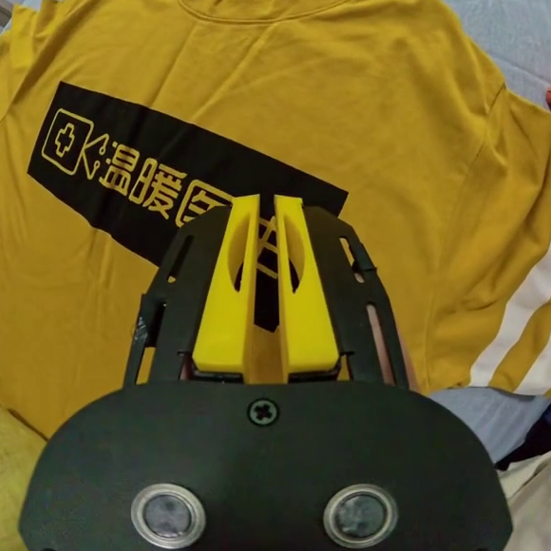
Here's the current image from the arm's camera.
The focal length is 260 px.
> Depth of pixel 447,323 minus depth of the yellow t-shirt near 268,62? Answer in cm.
2.3 centimetres
